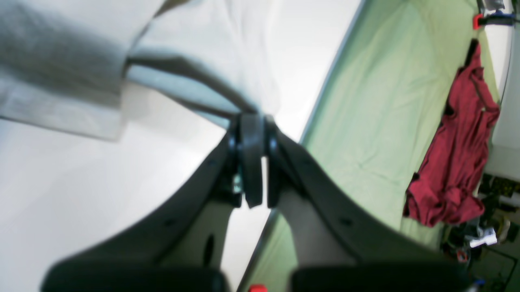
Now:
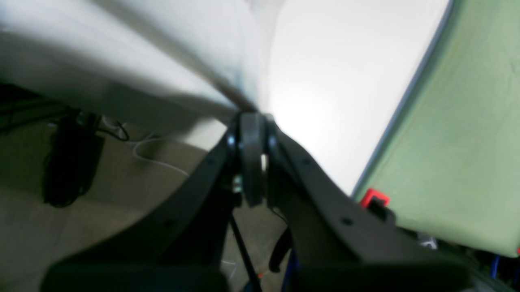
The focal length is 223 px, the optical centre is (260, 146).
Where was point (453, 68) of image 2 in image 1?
hidden
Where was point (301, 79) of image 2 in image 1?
hidden
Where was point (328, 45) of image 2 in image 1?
hidden
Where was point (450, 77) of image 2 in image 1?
hidden
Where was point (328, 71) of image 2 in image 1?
hidden
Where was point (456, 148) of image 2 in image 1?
hidden
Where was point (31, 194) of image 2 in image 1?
out of view
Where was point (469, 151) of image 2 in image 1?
hidden
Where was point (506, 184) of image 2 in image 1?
hidden
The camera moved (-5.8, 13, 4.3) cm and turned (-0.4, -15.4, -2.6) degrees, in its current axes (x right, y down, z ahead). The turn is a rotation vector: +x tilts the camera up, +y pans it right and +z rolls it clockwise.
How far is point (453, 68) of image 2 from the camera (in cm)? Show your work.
Match in image 1: hidden, so can't triangulate
Depth ~ 20.9 cm
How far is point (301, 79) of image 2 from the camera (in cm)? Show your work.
Match in image 1: hidden, so can't triangulate
Depth ~ 16.7 cm
